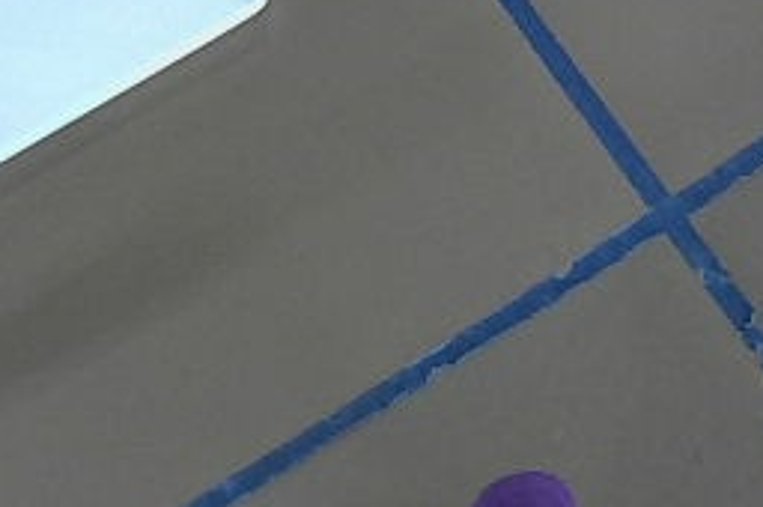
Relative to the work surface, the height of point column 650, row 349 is 0.0 centimeters.
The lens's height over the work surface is 49.0 centimeters.
